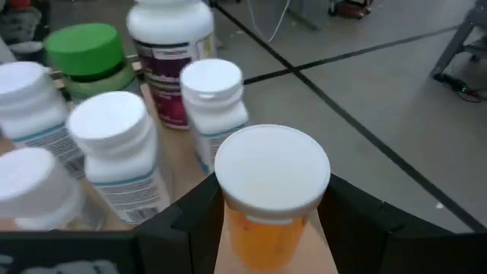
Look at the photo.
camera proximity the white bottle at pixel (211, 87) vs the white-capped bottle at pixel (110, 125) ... white-capped bottle
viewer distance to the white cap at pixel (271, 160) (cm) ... 9.6
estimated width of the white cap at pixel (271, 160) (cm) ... 4.3
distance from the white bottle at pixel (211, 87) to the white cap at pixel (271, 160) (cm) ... 6.6
